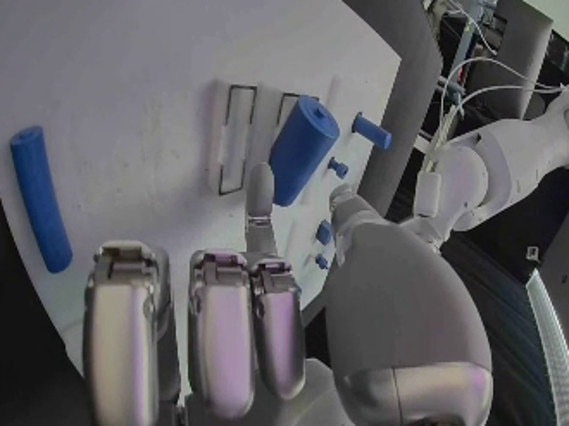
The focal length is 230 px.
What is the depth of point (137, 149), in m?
0.095
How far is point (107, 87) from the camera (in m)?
0.072
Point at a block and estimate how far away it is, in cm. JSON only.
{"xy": [300, 149], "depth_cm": 14.7}
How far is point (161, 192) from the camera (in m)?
0.117
